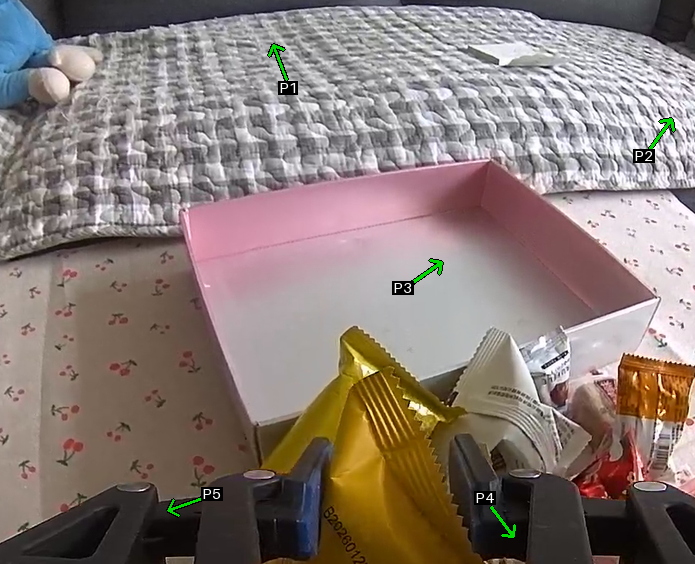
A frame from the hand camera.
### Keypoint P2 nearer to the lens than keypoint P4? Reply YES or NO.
NO

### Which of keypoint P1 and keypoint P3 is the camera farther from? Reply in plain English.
Ranking keypoint P1 and keypoint P3 by depth, the farther comes out as keypoint P1.

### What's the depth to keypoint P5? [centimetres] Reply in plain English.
The camera sees keypoint P5 at a depth of 9.3 centimeters.

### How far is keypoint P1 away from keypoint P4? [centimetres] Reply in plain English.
The distance of keypoint P1 from keypoint P4 is about 68.7 centimeters.

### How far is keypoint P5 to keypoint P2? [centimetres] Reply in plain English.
The actual distance between keypoint P5 and keypoint P2 is close to 63.9 centimeters.

